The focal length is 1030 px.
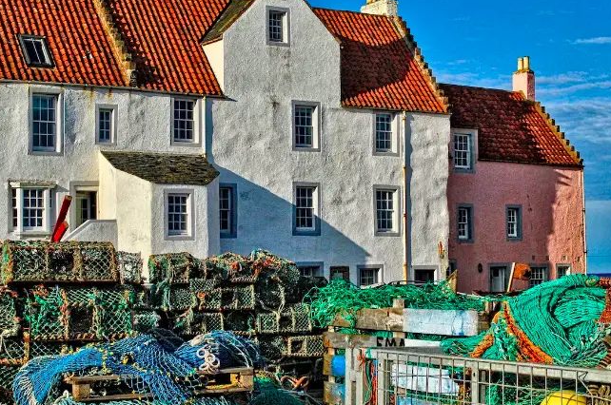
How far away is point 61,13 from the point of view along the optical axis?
28773mm

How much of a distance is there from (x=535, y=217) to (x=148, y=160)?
16350 mm

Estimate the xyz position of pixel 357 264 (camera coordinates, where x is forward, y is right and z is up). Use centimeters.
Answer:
(3180, 159, -191)

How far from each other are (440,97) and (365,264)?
6.32 m

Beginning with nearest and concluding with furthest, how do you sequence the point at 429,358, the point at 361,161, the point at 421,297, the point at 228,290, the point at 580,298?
the point at 429,358, the point at 580,298, the point at 421,297, the point at 228,290, the point at 361,161

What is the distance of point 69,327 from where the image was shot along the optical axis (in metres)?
11.2

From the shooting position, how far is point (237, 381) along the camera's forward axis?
10576 mm

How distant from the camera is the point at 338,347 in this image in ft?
36.1

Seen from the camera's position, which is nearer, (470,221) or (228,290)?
(228,290)

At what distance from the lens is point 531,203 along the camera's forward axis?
37.8m

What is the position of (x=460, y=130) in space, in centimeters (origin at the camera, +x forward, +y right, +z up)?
(3595, 536, 249)

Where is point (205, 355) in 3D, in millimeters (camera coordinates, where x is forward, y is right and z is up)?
(10517, -1022, -1554)

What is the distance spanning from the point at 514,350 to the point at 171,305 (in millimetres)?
8197

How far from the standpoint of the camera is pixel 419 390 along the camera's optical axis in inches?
316

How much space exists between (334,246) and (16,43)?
433 inches

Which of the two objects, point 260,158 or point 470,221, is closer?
point 260,158

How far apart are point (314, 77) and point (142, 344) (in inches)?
865

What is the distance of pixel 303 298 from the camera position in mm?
15218

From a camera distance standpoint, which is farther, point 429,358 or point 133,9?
point 133,9

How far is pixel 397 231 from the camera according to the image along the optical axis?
1286 inches

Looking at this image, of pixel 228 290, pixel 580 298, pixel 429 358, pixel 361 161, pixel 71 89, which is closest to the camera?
pixel 429 358

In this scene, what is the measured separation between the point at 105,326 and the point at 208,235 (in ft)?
52.6

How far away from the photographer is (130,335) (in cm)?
1128
